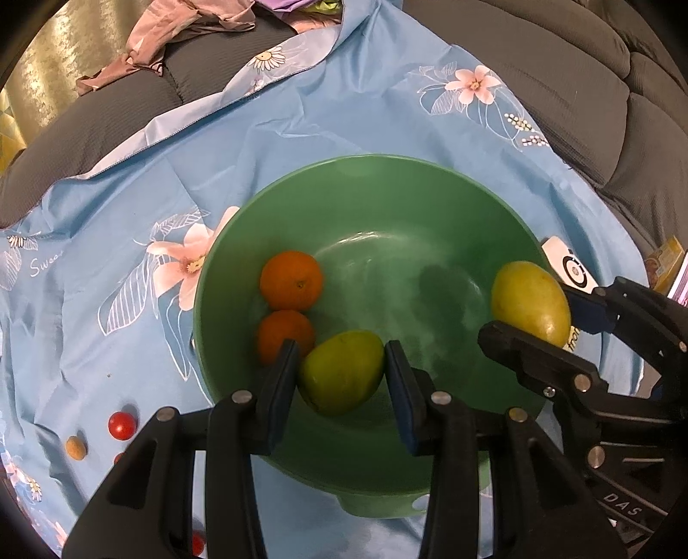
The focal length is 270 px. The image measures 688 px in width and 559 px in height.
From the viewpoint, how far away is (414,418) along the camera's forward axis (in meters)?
0.07

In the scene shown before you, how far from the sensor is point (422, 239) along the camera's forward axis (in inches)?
8.30

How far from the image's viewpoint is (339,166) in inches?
6.97

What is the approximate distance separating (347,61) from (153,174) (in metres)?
0.42

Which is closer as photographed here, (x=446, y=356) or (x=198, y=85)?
(x=446, y=356)

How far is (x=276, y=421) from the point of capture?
71mm

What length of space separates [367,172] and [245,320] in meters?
0.14

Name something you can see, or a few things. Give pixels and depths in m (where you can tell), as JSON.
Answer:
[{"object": "yellow mango", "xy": [531, 303], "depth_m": 0.084}, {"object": "green bowl", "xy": [387, 193], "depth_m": 0.194}, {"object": "tan fruit", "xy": [76, 447]}, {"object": "green mango", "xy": [341, 372], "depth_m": 0.096}, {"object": "grey sofa", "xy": [559, 64]}]

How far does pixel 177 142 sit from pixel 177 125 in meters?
0.03

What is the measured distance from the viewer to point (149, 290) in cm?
18.6

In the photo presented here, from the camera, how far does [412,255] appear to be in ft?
0.70

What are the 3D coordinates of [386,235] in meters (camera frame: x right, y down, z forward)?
(0.035, -0.038, 0.217)

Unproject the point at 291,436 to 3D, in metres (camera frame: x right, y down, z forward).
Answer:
(-0.027, 0.079, 0.116)

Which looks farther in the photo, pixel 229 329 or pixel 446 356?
pixel 446 356

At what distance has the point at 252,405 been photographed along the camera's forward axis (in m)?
0.07

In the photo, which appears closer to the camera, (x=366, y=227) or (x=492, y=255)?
(x=492, y=255)

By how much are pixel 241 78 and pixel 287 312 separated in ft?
1.37

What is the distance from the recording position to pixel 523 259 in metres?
0.14
